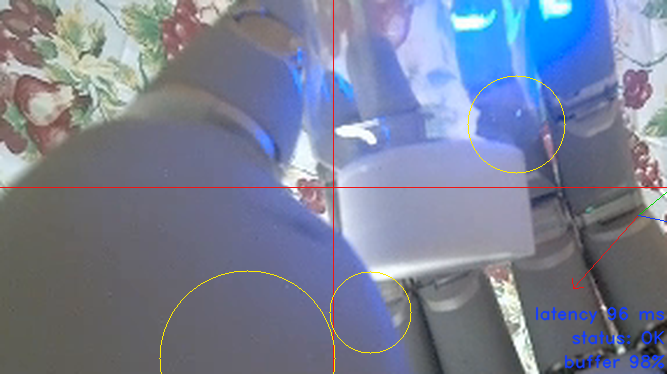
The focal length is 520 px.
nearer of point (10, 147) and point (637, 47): point (637, 47)
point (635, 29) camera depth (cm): 56.4
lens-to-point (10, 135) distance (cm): 76.8
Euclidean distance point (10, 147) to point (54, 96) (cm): 9.0
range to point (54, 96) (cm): 73.9
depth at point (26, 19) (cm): 71.8
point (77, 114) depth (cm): 73.8
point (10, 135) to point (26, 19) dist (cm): 13.3
